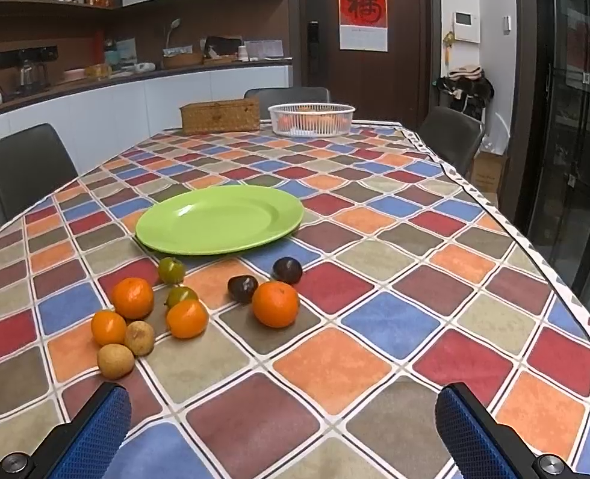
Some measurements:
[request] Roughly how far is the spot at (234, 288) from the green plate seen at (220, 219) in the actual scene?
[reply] 18.6 cm
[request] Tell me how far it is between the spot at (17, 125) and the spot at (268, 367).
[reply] 136.8 cm
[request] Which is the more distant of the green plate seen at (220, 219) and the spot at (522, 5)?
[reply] the spot at (522, 5)
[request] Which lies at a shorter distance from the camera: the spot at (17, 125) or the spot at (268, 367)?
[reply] the spot at (268, 367)
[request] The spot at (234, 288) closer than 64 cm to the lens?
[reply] yes
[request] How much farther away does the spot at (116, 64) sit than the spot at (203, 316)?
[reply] 187.3 cm
